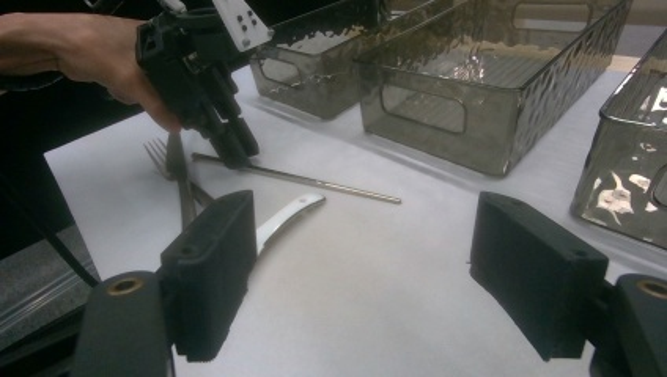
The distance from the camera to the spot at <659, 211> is 18.8 centimeters.
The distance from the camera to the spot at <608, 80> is 35.8 centimeters.
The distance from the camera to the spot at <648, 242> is 20.2 centimeters.
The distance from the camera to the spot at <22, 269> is 121.5 centimeters.
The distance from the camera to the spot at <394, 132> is 32.7 centimeters.
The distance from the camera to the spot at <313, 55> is 34.5 centimeters.
